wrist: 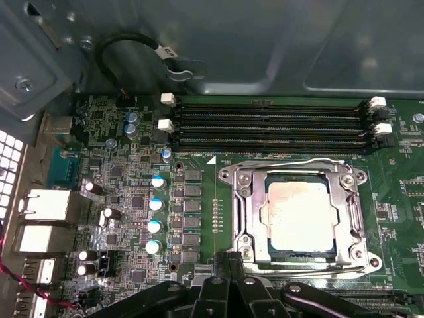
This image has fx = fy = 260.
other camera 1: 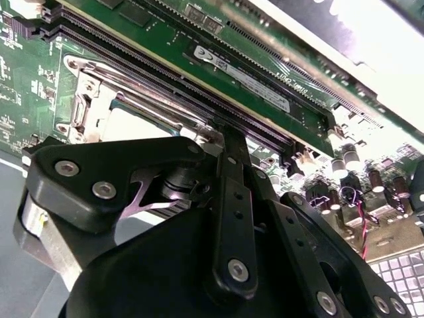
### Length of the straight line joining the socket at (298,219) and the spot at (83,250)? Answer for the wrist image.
~0.138 meters

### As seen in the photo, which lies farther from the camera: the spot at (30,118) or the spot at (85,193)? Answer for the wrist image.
The farther one is the spot at (85,193).

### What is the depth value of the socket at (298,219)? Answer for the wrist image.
0.166 meters from the camera.

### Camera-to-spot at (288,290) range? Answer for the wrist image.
0.106 meters, roughly.

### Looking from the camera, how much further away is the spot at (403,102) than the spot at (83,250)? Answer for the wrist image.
0.036 meters farther.

